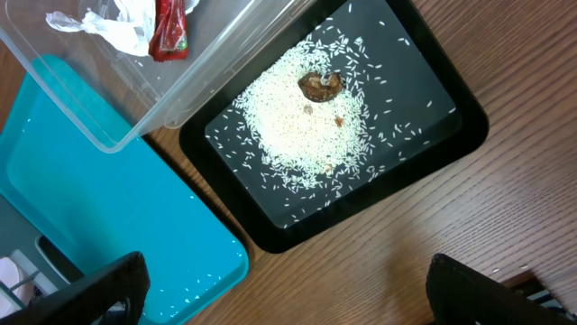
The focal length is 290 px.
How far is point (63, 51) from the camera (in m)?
0.38
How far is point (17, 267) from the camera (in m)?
0.46
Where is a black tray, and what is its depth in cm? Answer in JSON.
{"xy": [281, 216], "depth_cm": 37.6}
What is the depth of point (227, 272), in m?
0.43
